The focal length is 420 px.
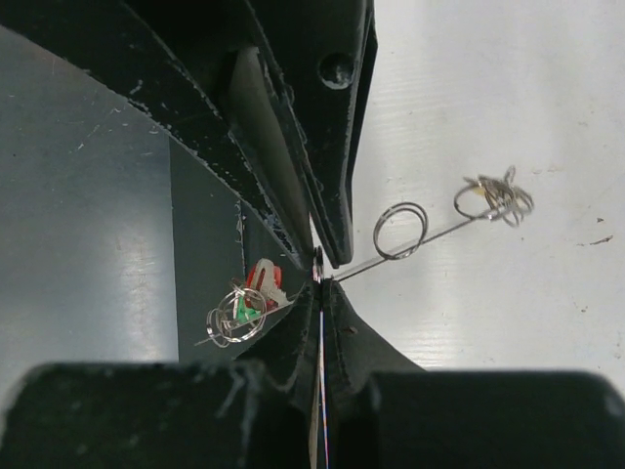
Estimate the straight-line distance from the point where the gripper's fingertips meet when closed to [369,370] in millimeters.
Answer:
77

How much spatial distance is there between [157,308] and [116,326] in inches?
1.85

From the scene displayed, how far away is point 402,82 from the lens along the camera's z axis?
354 millimetres

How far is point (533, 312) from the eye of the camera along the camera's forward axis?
32.6 centimetres

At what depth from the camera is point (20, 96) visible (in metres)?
0.43

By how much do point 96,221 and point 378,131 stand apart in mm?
277

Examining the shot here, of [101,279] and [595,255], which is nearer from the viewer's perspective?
[595,255]

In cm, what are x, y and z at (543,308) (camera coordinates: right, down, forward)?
(18.3, 5.8, 32.5)

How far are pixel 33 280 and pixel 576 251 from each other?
490 mm

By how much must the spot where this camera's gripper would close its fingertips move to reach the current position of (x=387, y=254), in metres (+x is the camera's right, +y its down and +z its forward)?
(0.059, -0.002, 0.202)

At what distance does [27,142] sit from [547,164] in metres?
0.48

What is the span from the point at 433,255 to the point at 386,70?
0.16m

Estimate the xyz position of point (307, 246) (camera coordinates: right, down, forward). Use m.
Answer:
(-0.002, 0.004, 0.145)

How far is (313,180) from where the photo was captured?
0.381 ft

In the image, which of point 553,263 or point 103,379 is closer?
point 103,379

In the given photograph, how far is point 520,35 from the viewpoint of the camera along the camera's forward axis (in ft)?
1.11

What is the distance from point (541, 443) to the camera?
0.094 ft

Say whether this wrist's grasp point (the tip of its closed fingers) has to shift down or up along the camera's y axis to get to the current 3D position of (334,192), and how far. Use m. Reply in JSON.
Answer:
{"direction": "up", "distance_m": 0.031}

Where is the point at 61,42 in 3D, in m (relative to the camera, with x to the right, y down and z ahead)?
(-0.042, -0.032, 0.072)

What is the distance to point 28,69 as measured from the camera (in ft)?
1.41

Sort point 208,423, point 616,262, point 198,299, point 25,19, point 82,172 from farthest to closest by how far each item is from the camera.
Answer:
point 82,172, point 198,299, point 616,262, point 25,19, point 208,423

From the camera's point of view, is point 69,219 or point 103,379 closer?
point 103,379

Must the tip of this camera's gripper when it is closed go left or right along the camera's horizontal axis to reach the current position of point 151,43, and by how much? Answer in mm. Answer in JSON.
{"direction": "left", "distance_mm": 32}

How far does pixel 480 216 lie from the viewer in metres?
0.34

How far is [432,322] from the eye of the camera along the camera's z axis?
1.119ft

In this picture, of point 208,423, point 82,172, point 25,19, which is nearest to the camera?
point 208,423

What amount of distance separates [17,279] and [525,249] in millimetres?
472
